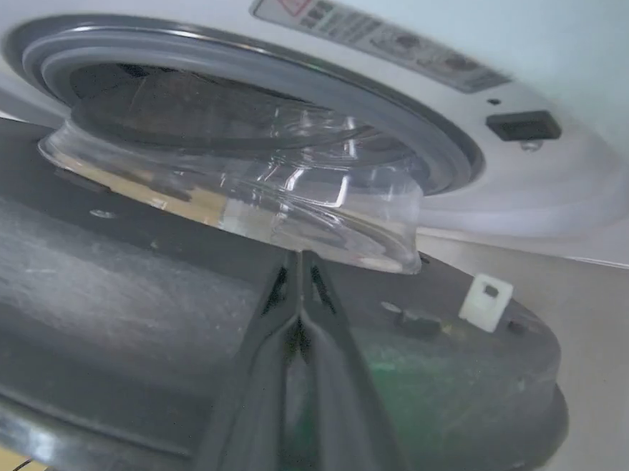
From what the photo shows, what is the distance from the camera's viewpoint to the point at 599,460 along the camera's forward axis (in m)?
0.462

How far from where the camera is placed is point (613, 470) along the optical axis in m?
0.450

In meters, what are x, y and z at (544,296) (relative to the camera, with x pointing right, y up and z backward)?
(0.346, -0.092, -0.543)

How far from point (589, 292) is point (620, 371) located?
0.107 m

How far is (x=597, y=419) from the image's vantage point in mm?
472

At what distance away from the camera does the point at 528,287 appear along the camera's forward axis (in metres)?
0.558

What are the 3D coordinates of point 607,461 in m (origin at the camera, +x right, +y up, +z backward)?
(0.383, -0.296, -0.456)

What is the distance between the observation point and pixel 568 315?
1.701 feet

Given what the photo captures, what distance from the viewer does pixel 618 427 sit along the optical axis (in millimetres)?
456

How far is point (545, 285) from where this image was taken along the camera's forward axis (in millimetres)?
544

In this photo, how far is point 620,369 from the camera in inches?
18.39
